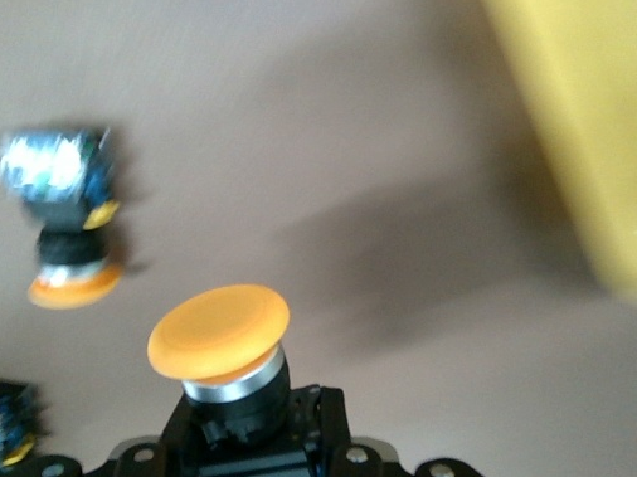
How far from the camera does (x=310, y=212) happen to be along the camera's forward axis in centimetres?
22.7

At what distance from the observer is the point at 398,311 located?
0.24m

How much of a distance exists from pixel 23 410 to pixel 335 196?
0.21m

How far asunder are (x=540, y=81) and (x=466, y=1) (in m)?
0.04

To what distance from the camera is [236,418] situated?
131mm

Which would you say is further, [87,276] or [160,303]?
[160,303]

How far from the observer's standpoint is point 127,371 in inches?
10.45

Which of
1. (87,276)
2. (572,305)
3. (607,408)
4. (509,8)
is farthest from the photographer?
(607,408)

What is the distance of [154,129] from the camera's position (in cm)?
21.5

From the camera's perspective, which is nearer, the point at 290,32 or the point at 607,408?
the point at 290,32

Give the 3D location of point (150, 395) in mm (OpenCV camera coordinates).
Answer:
(-95, 89, 271)

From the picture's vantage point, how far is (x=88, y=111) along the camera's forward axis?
21.3 centimetres

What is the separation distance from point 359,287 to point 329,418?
4.25 inches

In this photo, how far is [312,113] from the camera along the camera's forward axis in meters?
0.21

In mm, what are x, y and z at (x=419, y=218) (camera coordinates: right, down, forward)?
(46, -9, 226)

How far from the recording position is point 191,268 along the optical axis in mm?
240

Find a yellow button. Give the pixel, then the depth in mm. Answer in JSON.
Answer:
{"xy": [223, 341], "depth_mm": 127}

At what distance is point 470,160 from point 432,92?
34 mm
